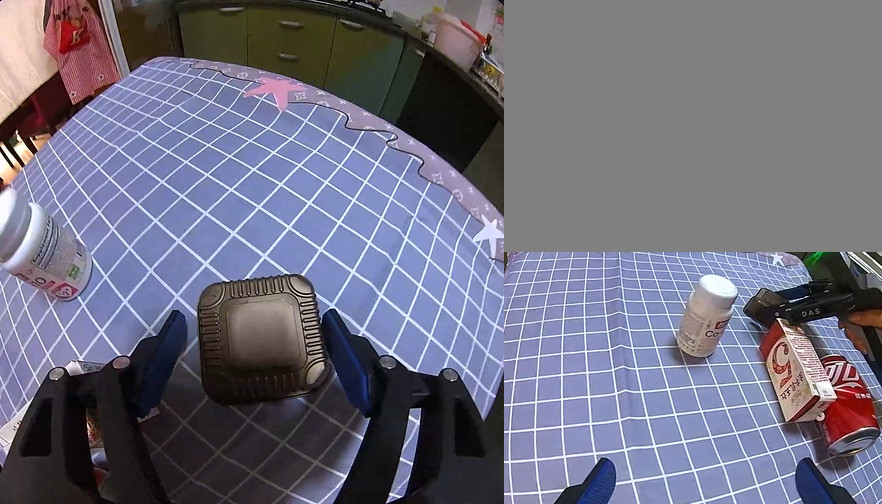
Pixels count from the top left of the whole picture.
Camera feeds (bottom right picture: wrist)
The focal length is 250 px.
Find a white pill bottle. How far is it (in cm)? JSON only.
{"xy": [707, 317], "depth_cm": 22.5}
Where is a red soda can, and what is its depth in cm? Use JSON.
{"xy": [849, 406], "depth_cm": 23.4}
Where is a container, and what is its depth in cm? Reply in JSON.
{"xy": [757, 308], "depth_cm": 33.2}
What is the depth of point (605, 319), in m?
0.260
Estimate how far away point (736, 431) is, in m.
0.235
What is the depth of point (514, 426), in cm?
16.8
